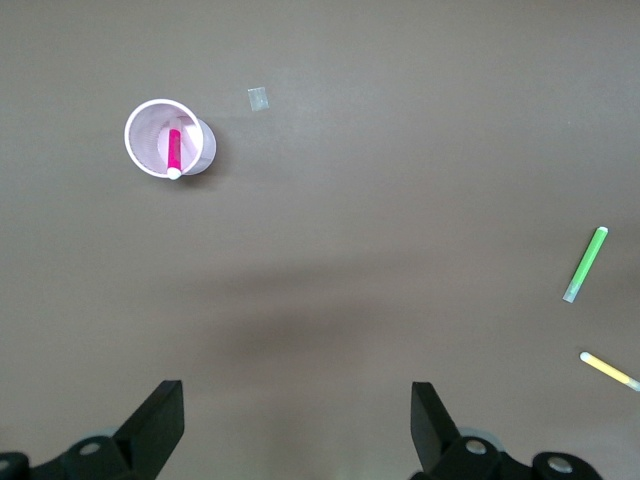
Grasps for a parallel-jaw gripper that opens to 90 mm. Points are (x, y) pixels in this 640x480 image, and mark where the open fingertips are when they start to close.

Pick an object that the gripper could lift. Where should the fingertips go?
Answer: [[140, 170], [152, 98]]

